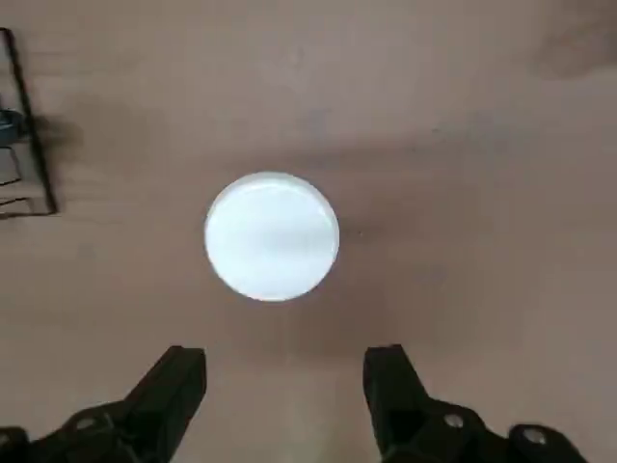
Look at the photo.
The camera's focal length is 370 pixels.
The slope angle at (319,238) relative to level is 4°.
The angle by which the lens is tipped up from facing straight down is 18°.
